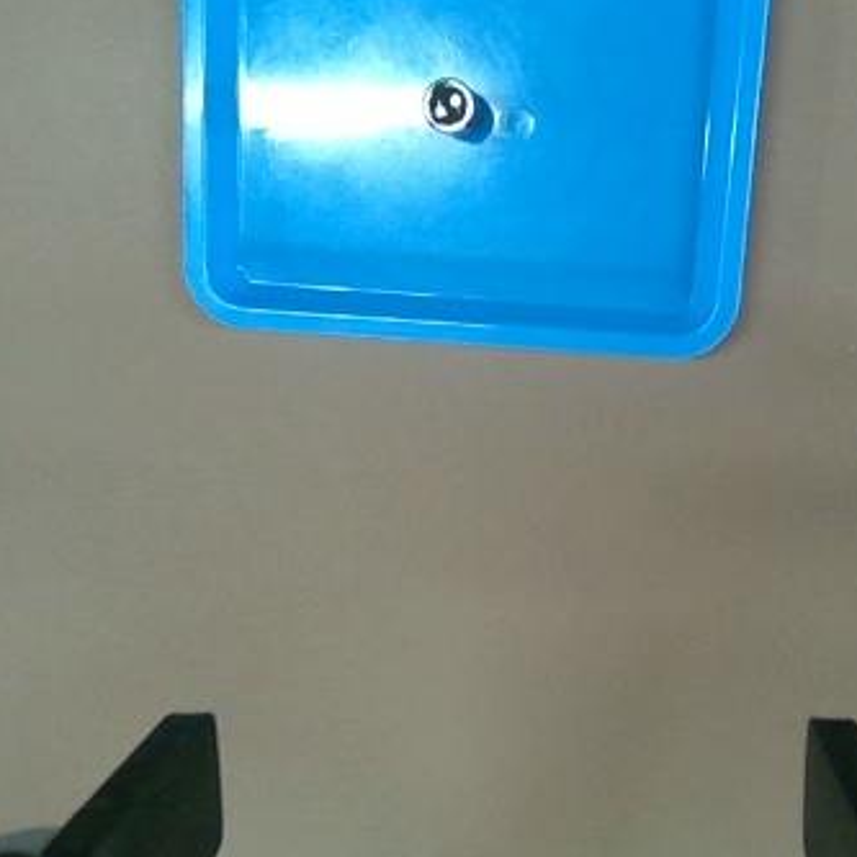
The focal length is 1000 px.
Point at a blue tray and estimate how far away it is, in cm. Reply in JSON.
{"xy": [472, 88], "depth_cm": 59.4}
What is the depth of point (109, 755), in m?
0.687
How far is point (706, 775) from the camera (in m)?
0.679
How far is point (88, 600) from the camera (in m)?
0.665
